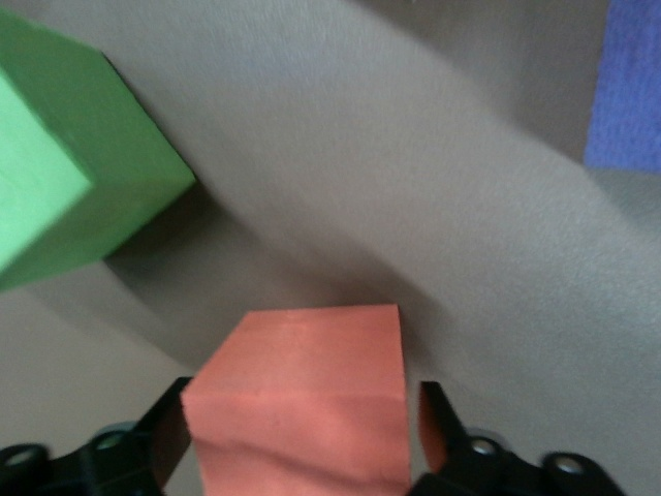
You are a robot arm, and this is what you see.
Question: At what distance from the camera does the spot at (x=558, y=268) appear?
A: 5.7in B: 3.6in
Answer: A

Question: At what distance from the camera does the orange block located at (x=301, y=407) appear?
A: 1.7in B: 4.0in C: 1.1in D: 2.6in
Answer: B

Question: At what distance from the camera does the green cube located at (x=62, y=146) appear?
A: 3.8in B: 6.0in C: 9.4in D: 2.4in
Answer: A

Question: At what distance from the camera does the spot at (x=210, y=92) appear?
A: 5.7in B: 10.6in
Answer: A

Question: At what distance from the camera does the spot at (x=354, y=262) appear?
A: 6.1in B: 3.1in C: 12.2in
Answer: A

